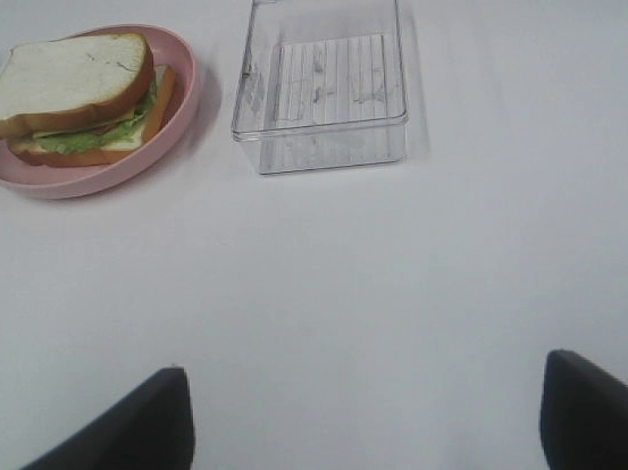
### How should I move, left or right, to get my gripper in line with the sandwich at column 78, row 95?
left

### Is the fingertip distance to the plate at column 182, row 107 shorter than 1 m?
yes

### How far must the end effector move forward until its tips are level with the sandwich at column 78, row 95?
approximately 376 mm

